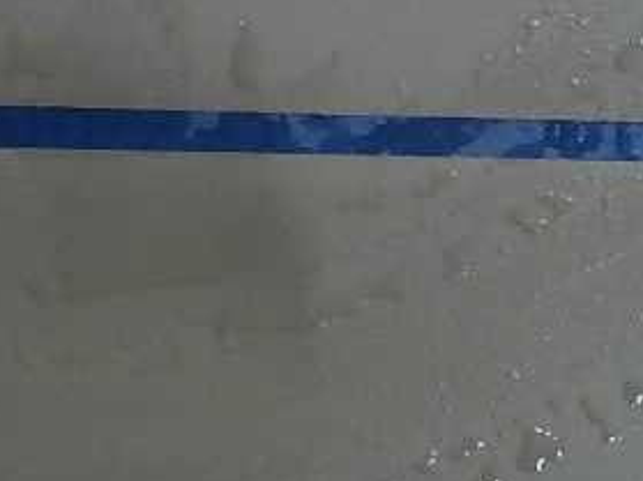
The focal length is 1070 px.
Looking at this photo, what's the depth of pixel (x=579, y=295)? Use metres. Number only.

0.263

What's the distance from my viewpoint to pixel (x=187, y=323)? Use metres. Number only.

0.261

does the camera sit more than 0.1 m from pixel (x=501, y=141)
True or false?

True.

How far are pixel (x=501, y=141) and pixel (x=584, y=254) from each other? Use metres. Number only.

0.035

